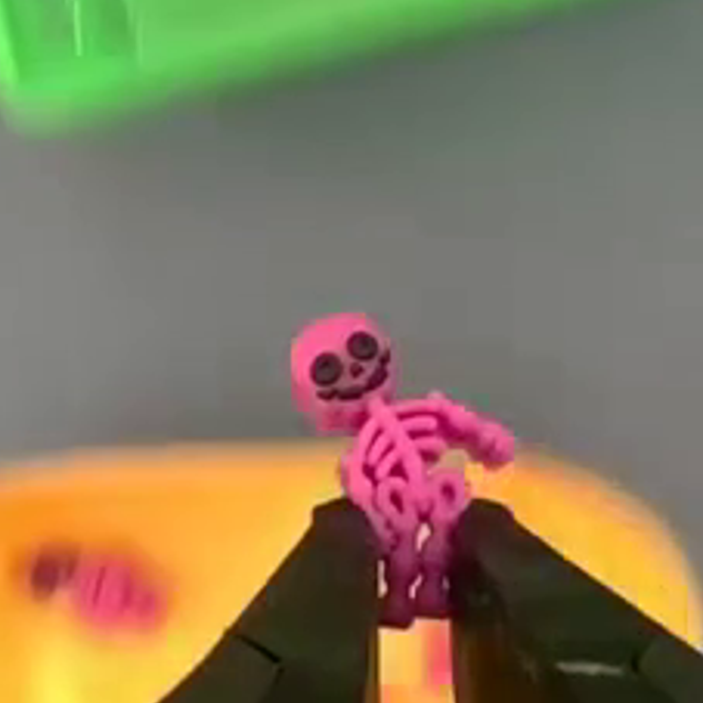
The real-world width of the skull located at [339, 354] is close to 0.5 inches.
